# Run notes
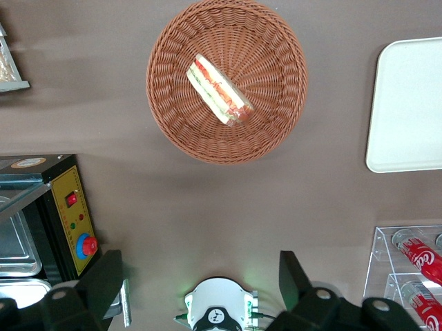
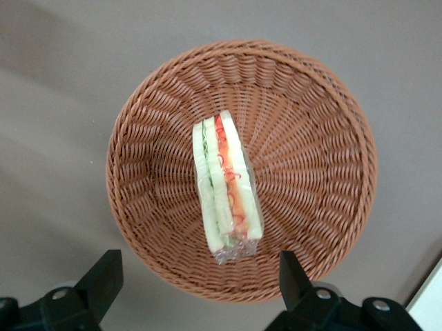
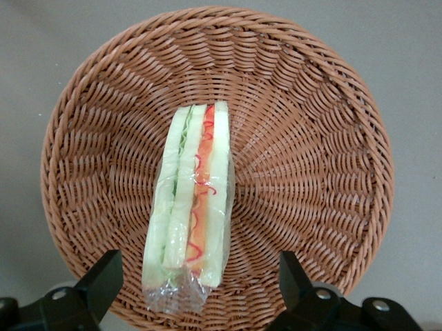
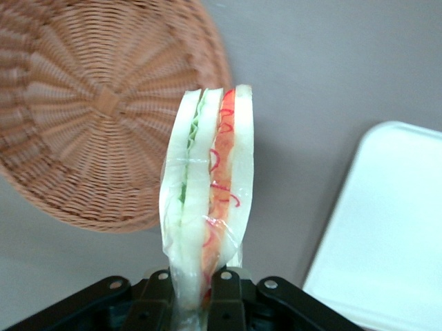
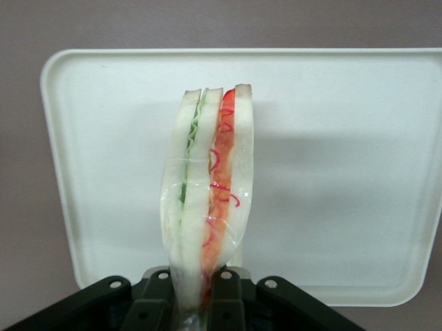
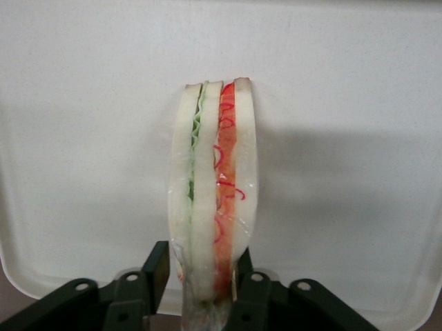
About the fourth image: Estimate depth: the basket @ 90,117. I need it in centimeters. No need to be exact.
33 cm
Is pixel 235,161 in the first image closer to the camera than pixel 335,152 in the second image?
no
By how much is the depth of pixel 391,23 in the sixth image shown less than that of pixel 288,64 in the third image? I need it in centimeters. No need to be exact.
4 cm
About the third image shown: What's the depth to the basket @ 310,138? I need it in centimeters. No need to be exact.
25 cm
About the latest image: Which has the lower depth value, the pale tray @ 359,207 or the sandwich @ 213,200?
the sandwich
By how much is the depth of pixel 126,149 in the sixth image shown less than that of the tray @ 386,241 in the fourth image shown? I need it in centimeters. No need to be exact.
12 cm
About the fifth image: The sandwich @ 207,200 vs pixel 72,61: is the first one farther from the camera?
no
